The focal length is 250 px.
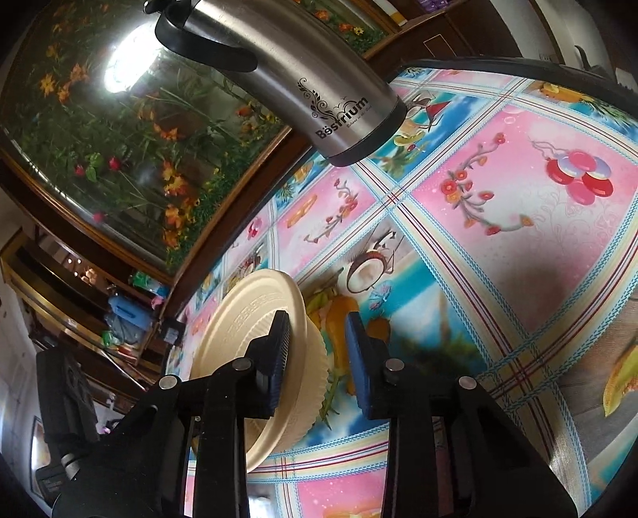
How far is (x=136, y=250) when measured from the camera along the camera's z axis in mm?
1163

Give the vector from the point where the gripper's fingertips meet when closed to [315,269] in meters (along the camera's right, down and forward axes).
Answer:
(-0.002, -0.029, 0.078)

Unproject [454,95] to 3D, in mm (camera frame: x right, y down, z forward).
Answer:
(139, -167, 176)

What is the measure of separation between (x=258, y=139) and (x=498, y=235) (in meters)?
1.06

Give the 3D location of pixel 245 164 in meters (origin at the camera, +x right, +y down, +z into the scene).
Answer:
(-0.319, -0.436, 1.023)

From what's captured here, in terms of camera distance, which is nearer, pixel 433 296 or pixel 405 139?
pixel 433 296

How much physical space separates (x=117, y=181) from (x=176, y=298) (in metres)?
0.76

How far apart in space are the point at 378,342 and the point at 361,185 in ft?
0.54

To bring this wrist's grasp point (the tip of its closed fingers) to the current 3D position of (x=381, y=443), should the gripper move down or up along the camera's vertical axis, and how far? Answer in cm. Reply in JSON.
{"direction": "down", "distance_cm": 5.0}

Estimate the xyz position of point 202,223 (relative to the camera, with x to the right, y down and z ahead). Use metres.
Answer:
(-0.564, -0.187, 1.130)

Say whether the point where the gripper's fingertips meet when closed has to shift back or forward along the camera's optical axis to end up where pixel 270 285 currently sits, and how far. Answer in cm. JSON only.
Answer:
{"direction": "forward", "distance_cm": 3.5}

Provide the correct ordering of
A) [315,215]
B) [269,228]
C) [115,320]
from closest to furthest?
[315,215] < [269,228] < [115,320]

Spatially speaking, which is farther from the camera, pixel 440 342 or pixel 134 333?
pixel 134 333

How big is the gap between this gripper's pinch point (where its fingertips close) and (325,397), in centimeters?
4.5

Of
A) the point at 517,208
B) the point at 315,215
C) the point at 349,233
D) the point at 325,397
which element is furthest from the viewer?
the point at 315,215

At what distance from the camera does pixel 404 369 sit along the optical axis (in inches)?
2.97

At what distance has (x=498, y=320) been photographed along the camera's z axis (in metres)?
0.08

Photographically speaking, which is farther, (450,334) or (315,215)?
(315,215)

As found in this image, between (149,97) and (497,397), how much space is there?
50.79 inches

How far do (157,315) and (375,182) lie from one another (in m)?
1.53

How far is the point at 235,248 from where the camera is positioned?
1.384 feet

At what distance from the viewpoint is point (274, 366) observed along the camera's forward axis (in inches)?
3.23

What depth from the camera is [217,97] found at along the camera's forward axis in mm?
830

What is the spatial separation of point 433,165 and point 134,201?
136.5 cm

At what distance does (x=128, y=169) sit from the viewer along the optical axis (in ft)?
2.93

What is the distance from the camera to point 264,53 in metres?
0.17

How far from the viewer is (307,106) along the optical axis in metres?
0.21
